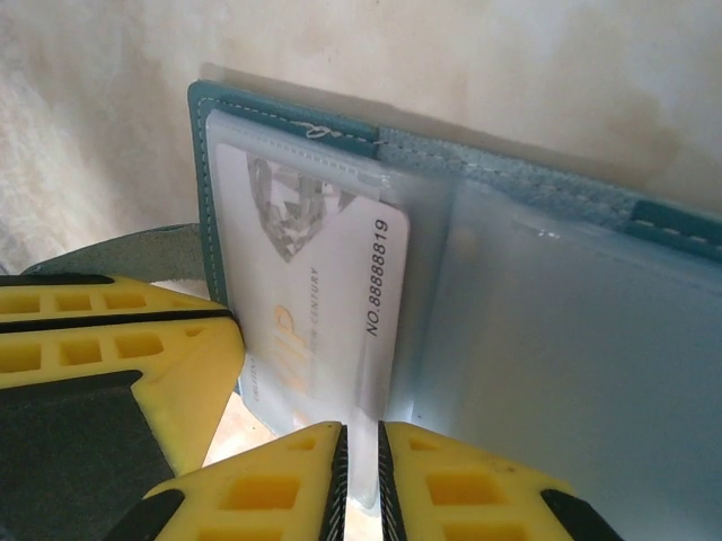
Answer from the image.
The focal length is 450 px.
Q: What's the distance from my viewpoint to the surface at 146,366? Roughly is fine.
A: 96 millimetres.
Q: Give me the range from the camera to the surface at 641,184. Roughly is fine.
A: 61 millimetres.
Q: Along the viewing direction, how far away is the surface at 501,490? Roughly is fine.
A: 64 millimetres.
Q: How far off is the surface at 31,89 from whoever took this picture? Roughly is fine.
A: 184 millimetres.
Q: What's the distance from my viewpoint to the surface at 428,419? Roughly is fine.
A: 95 millimetres.
